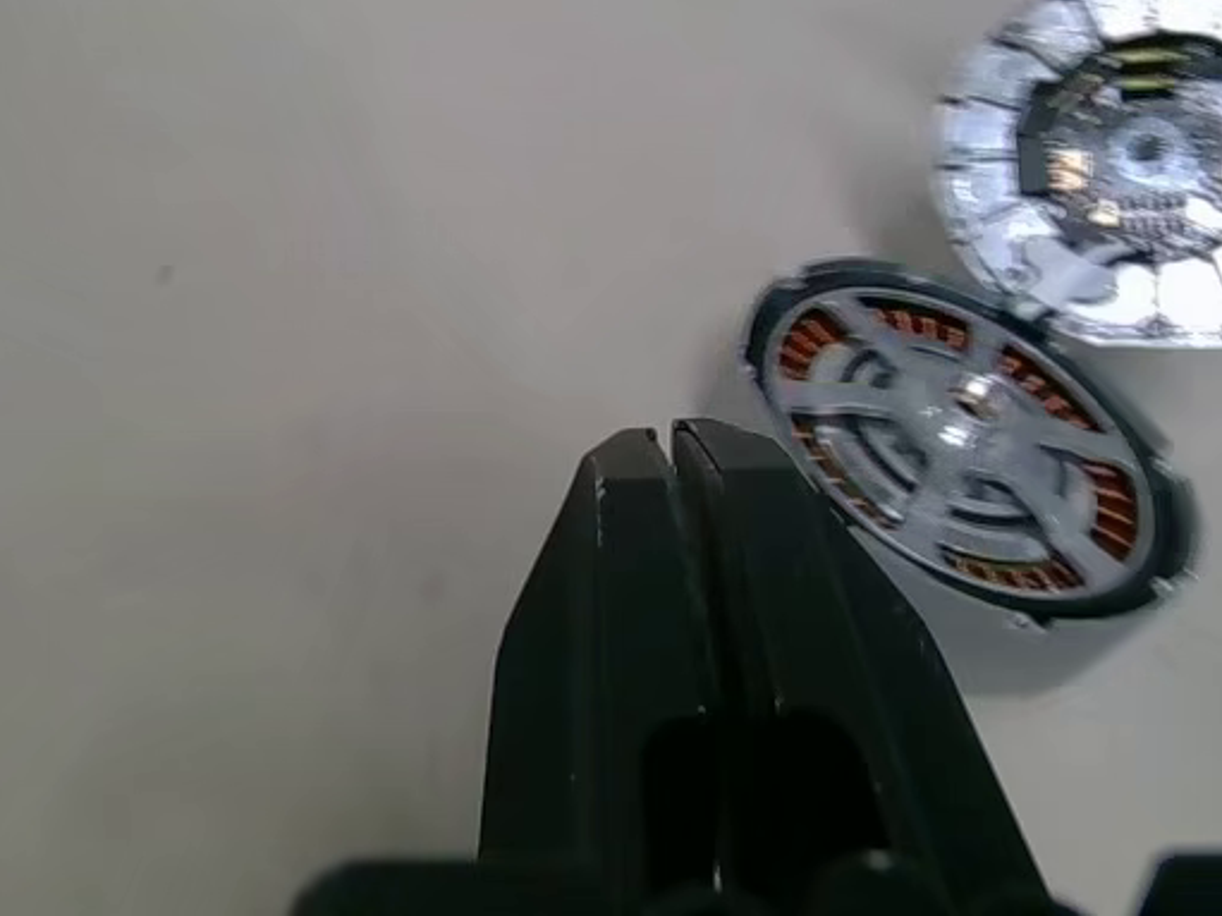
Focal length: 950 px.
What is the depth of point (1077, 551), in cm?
16.3
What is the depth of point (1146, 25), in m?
0.194
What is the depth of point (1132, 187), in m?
0.196
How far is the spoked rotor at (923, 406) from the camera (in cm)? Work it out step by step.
Actual size: about 8.4 cm
Edges: (786, 281), (1141, 605)
Size in pixels = sqrt((1141 - 786)^2 + (605 - 281)^2) = 481 px
Depth = focal length * actual size / size in pixels = 950 * 8.4 / 481 = 16.6 cm
